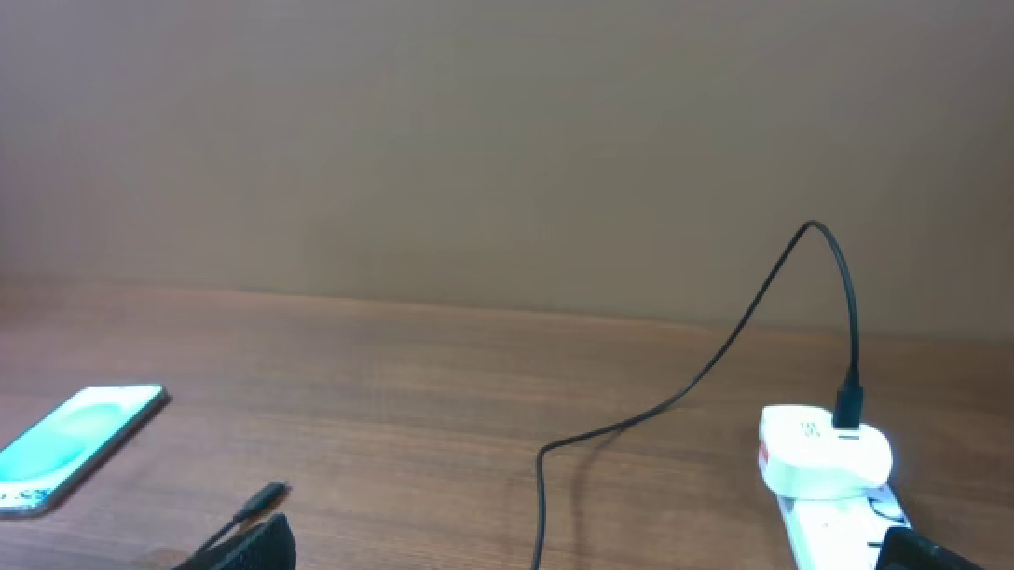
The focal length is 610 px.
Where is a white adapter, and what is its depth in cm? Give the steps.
Pixel: (824, 464)
Edges: (792, 545), (905, 518)
Size in pixels = sqrt((905 - 792)^2 + (545 - 518)^2) = 116 px
Physical size ≈ 6.5 cm
Distance = focal length * physical size / size in pixels = 610 * 6.5 / 116 = 34.2 cm
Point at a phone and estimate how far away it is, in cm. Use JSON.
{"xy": [41, 464], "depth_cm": 39.9}
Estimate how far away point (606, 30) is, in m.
0.527
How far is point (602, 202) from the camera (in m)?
0.593
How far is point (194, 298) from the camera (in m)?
0.685
